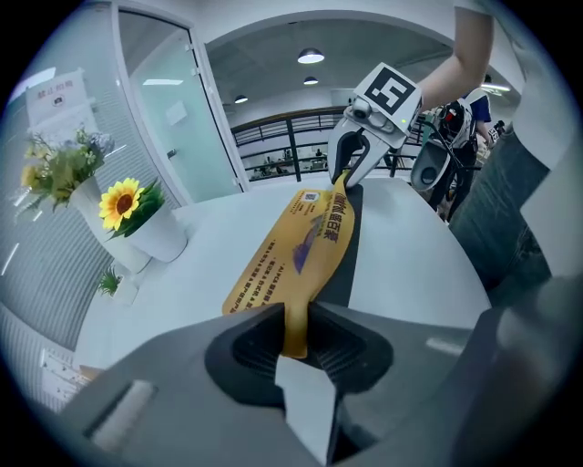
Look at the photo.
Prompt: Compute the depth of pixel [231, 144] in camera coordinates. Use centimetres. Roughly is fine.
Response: 131

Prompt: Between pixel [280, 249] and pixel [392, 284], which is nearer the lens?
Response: pixel [392, 284]

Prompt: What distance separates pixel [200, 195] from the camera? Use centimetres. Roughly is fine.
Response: 172

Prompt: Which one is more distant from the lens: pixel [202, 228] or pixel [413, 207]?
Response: pixel [202, 228]

